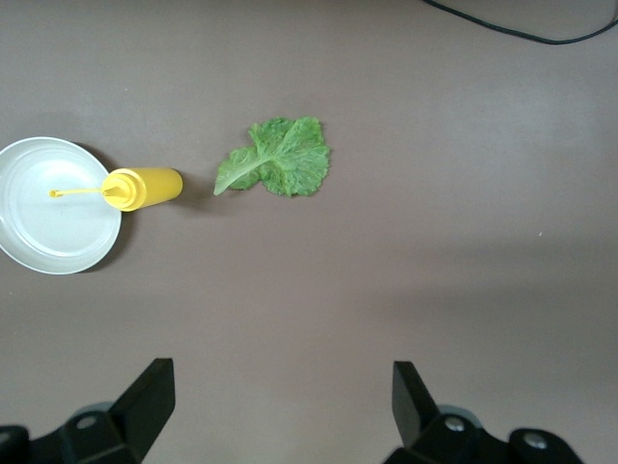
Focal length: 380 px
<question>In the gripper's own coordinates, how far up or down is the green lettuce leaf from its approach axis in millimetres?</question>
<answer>Up 124 millimetres</answer>
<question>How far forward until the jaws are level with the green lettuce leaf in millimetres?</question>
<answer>Around 377 millimetres</answer>
